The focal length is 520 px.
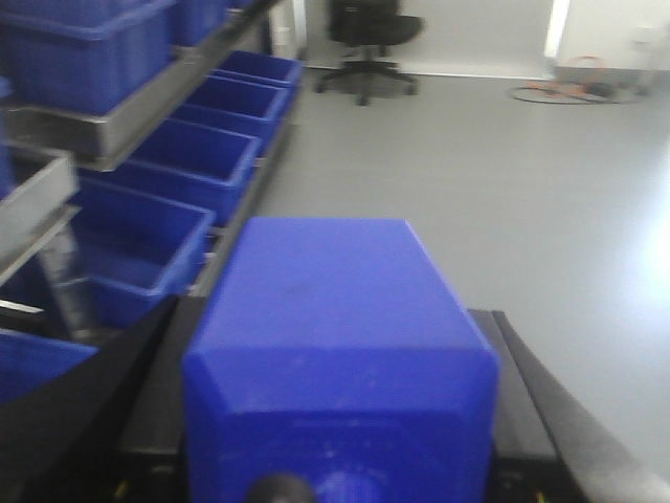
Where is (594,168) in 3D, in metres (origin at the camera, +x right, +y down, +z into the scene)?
(1.210, -0.272, 2.326)

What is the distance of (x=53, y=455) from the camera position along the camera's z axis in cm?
6.4

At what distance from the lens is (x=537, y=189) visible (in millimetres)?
2183

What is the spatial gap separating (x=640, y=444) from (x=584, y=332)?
0.358 meters

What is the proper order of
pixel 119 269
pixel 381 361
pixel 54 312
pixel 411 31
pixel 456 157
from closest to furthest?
1. pixel 381 361
2. pixel 54 312
3. pixel 119 269
4. pixel 456 157
5. pixel 411 31

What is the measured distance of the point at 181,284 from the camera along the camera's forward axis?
4.042ft

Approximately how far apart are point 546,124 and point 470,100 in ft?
1.616

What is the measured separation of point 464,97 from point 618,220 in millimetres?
1397

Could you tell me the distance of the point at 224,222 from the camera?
154.5 cm

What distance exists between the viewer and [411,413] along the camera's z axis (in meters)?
0.068

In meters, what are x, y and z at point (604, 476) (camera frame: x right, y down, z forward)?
(0.037, 0.033, 0.069)

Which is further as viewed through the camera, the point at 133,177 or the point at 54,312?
the point at 133,177

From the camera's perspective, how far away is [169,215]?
1363 millimetres

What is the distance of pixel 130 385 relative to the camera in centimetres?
8.6

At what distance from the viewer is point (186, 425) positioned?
77 mm

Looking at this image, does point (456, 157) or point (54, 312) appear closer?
point (54, 312)

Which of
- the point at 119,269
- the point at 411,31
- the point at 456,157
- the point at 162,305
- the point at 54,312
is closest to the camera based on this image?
the point at 162,305

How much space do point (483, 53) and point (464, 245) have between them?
78.84 inches

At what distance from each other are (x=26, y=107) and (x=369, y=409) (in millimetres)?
1002

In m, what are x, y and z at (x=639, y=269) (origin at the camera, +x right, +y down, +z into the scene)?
(1.043, 0.136, 1.719)

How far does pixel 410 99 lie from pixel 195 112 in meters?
1.627

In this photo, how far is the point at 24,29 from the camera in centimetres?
84.0

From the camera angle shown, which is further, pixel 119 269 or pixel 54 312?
pixel 119 269
